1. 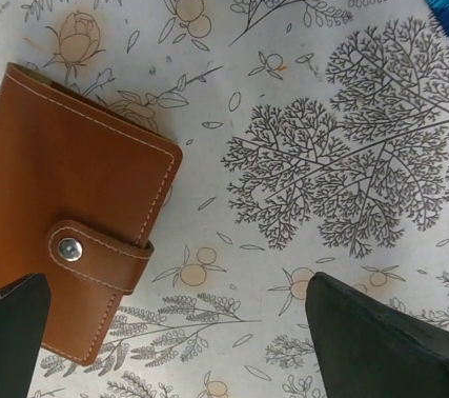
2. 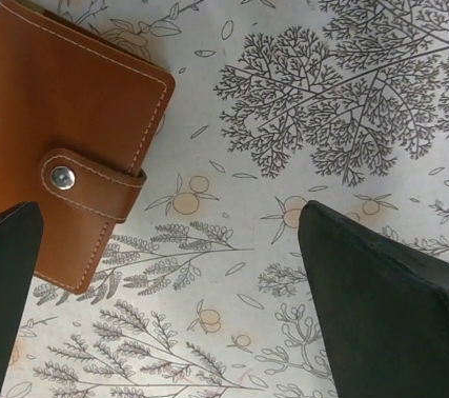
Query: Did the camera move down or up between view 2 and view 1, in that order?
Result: up
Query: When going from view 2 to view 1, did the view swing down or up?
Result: up
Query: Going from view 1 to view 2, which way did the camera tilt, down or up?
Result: down
